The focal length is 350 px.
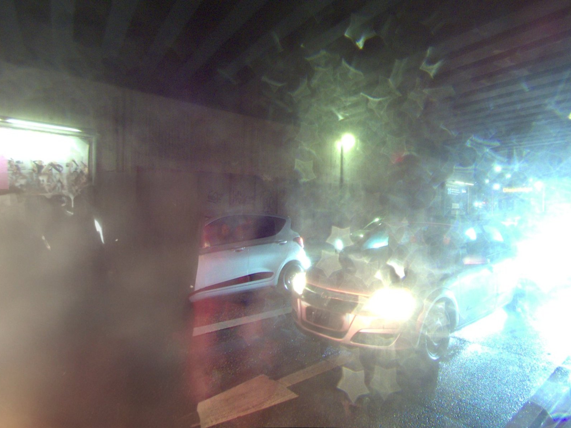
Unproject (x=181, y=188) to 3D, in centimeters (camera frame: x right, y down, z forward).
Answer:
(-334, -78, 1160)

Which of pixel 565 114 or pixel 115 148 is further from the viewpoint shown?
pixel 565 114

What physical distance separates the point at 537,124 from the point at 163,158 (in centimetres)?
1576

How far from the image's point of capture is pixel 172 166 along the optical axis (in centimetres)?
1137

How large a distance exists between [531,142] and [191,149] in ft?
60.8

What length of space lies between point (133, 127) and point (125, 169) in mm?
1211

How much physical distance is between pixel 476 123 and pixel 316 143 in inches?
288

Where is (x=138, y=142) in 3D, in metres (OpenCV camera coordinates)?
(-4.36, -2.04, 10.70)

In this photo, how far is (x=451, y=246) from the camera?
383 centimetres

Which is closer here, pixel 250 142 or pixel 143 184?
pixel 143 184

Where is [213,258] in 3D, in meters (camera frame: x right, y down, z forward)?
(-1.08, 0.64, 5.42)

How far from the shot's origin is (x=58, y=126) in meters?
8.84

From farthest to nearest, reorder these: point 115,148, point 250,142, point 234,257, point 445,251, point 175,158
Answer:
point 250,142 → point 175,158 → point 115,148 → point 234,257 → point 445,251

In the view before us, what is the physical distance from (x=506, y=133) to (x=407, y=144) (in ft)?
17.4

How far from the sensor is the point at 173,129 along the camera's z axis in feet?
37.2

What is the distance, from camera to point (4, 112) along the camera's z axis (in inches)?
343

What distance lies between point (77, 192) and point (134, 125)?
7.99ft

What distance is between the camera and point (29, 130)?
8950mm

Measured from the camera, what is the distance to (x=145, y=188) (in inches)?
428

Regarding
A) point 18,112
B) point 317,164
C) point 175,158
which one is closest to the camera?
point 18,112

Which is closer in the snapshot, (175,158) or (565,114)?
(175,158)

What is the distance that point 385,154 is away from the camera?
18.8 metres

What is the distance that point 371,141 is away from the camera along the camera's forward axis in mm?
19942
